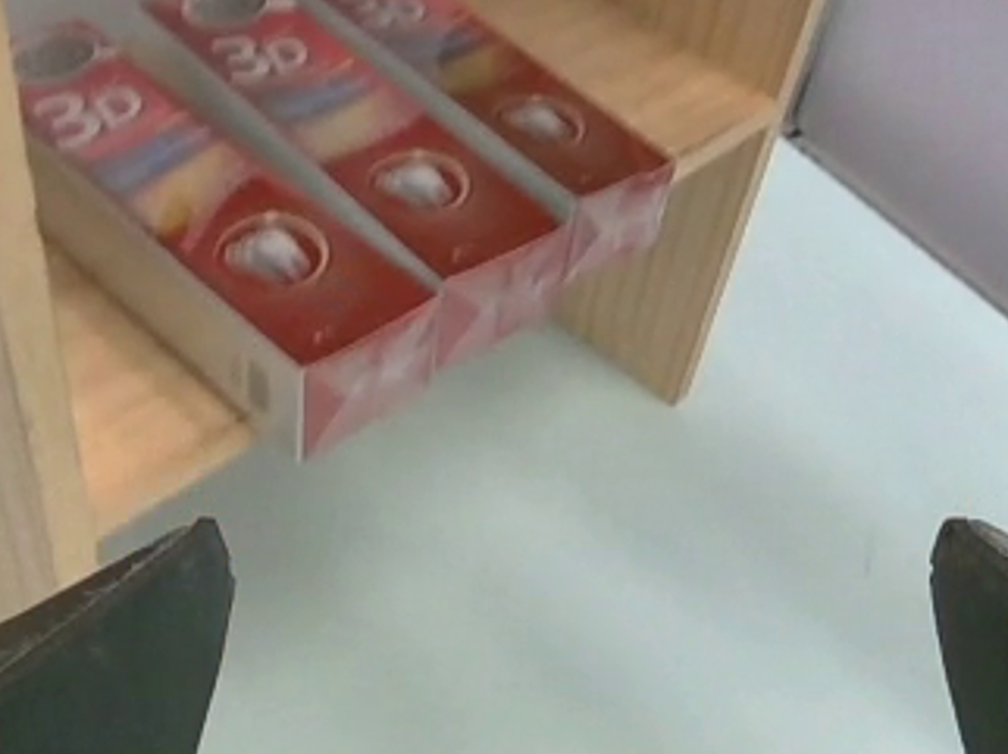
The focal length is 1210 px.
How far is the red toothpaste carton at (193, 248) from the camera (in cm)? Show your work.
Actual size ≈ 6.6 cm
Edge pixels: (139, 318), (260, 163)
Apparent size = √((260 − 139)² + (318 − 163)²) = 197 px
Distance from the camera = focal length × actual size / apparent size = 1210 × 6.6 / 197 = 40.5 cm
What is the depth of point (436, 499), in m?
0.641
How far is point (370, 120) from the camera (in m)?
0.445
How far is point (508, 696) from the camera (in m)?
0.567
